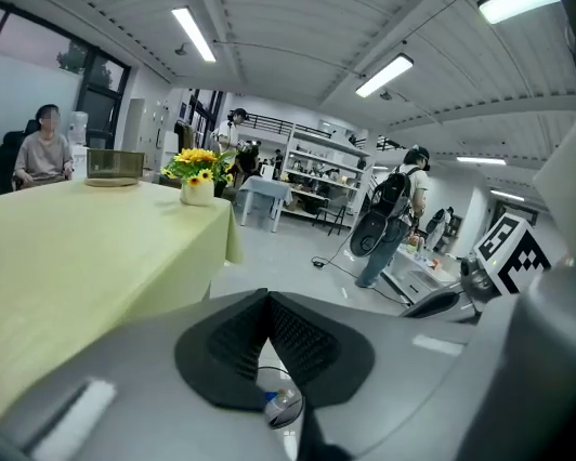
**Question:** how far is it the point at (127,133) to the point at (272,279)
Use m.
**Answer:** Around 3.64 m, point to point.

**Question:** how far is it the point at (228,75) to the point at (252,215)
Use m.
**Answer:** Around 3.30 m, point to point.

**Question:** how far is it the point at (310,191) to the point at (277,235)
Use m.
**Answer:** Around 1.54 m, point to point.

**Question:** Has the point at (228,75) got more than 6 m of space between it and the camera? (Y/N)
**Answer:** N

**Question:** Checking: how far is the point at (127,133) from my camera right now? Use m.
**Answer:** 1.85 m or so.

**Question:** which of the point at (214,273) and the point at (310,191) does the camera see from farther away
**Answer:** Farther: the point at (310,191)

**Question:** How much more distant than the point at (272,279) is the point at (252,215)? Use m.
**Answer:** 1.58 m, approximately.

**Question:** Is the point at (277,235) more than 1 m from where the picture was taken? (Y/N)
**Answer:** Y

